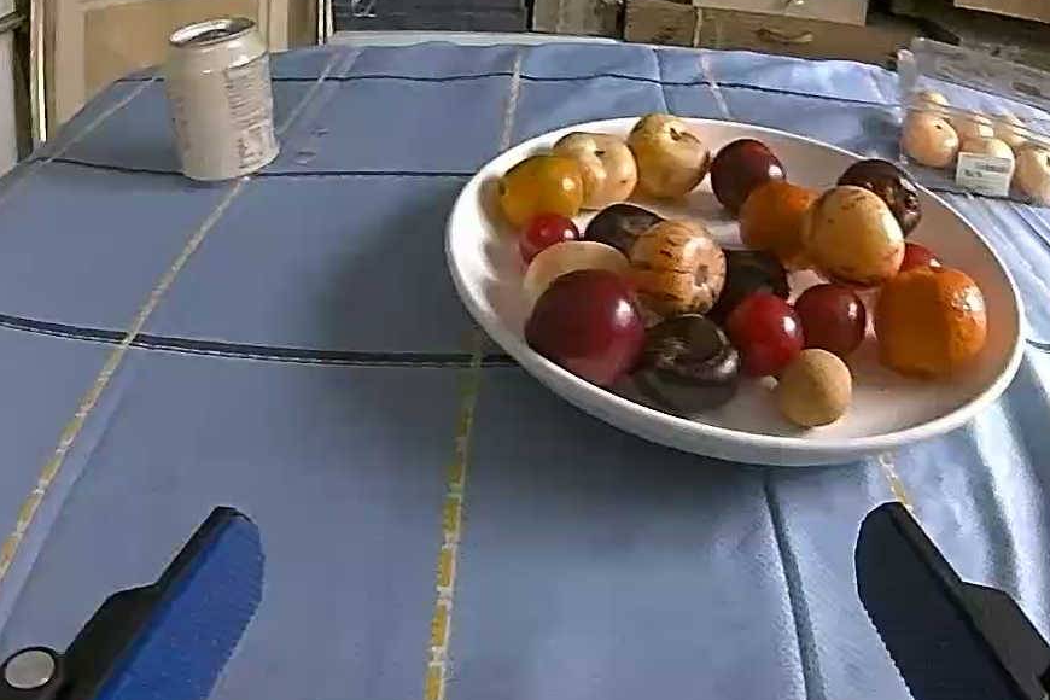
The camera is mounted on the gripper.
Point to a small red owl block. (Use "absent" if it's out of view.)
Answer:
absent
Please report the distance between the lens and the blue checked tabletop at pixel (315, 518). (Use "absent" if it's out of view.)
Answer:
That's 22.7 cm.
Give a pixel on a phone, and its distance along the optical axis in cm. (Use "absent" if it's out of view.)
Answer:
absent
Can the camera see the drink can right now?
Answer:
Yes.
Does a 9 cm opening suffice to grasp the dark red apple at pixel (587, 326) across its width? (Use "absent" if it's out of view.)
Answer:
Yes.
